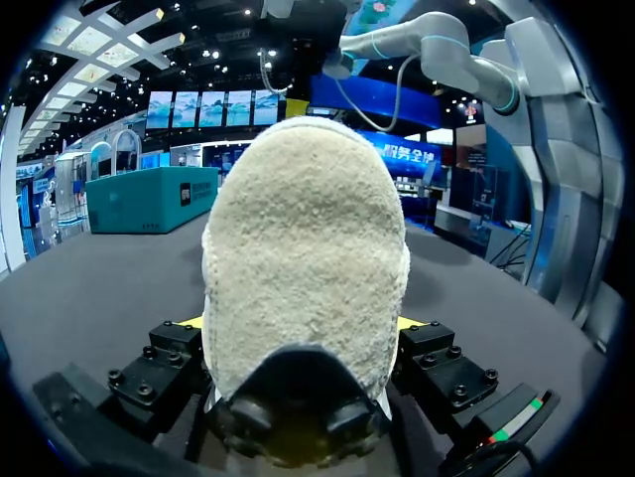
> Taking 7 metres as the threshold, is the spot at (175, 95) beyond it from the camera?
nope
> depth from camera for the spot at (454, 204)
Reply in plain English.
Measured from the camera, the spot at (454, 204) is 3.67 metres away.
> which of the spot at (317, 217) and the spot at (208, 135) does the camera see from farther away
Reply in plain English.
Given the spot at (317, 217) and the spot at (208, 135), the farther one from the lens is the spot at (208, 135).
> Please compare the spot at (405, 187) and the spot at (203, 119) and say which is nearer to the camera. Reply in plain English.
When the spot at (405, 187) and the spot at (203, 119) are compared by distance to the camera, the closer is the spot at (405, 187).
